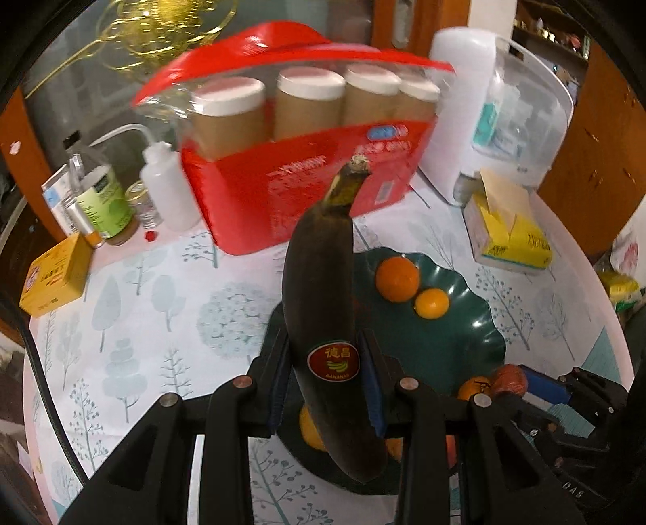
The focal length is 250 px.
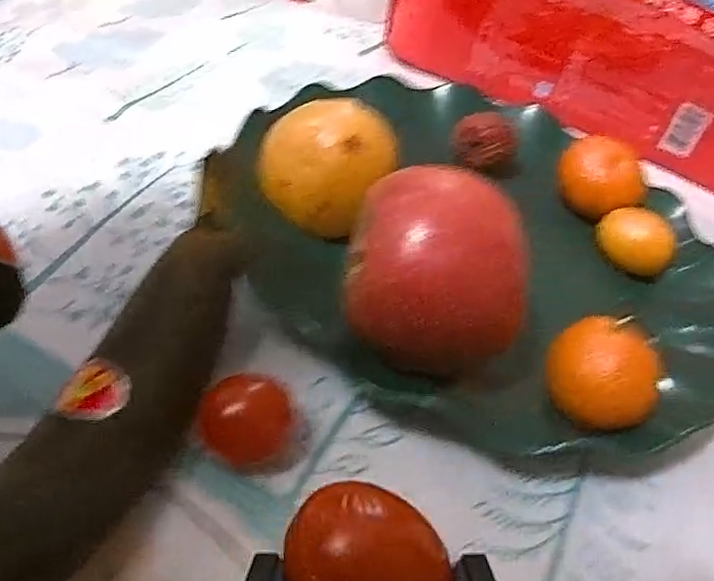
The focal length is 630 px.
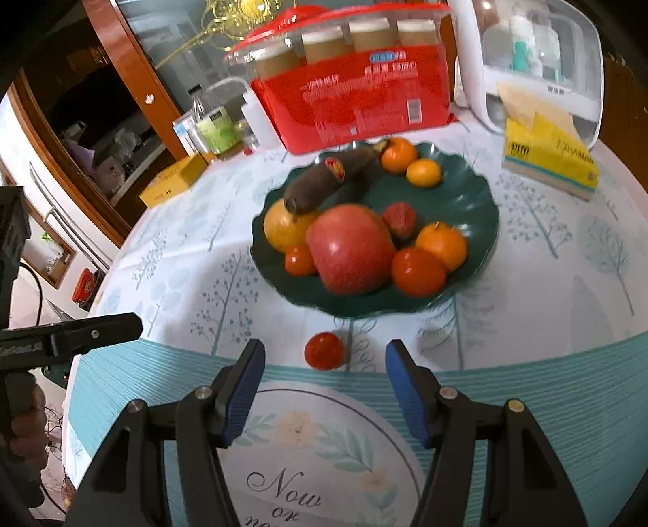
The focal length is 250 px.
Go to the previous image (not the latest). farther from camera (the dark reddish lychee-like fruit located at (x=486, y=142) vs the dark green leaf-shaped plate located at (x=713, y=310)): the dark reddish lychee-like fruit
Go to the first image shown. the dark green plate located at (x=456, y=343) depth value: 22.3 cm
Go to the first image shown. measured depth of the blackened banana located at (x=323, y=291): 9.9 cm
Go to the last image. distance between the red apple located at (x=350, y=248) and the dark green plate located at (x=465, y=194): 14.8 cm
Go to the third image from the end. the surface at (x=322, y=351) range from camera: 9.8 cm
